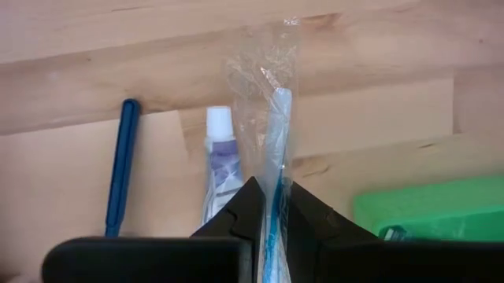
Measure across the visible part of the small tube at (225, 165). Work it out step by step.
Actual size ≈ 2.1 cm
Opposite edges: (207, 165), (240, 166)
Size in the image = √((240 - 207)² + (166 - 165)²) = 33 px
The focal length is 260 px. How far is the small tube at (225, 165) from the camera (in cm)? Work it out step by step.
Distance = focal length · actual size / size in the image = 260 · 2.1 / 33 = 16.5 cm
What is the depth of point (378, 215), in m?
0.14
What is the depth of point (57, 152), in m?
0.17
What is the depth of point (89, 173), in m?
0.18
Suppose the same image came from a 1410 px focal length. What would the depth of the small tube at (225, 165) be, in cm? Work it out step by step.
Distance = focal length · actual size / size in the image = 1410 · 2.1 / 33 = 89.7 cm
